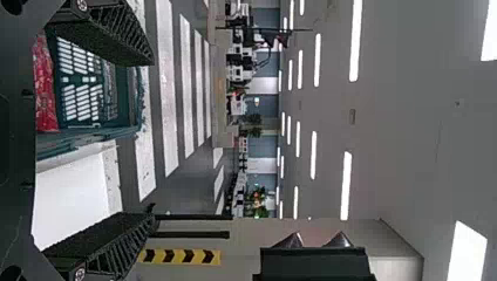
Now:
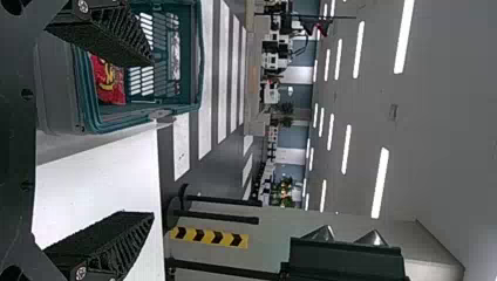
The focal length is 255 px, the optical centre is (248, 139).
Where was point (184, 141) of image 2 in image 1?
[148, 158]
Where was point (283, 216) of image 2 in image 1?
[253, 227]
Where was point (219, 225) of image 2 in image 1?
[190, 243]
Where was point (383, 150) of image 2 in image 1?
[346, 154]
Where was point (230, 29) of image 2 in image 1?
[191, 44]
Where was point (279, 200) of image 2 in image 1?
[253, 211]
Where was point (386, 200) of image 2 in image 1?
[352, 202]
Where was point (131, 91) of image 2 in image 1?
[67, 117]
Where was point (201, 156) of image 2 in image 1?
[167, 173]
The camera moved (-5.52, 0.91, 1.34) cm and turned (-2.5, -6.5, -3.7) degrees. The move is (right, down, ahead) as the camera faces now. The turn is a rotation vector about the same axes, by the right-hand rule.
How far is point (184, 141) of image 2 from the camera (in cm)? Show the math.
Match in image 1: (148, 158)
Lens distortion: small
With the camera's turn undone = (148, 158) rotated by (2.5, 6.5, 3.7) degrees = (180, 141)
Disparity in x = 180 - 184 = -4 px, too small to triangulate
Depth by eye ≈ 279.3 cm
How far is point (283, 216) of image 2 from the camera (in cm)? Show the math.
Match in image 1: (253, 227)
Lens distortion: small
With the camera's turn undone = (253, 227) rotated by (2.5, 6.5, 3.7) degrees = (277, 216)
Disparity in x = 277 - 283 = -6 px, too small to triangulate
Depth by eye ≈ 296.4 cm
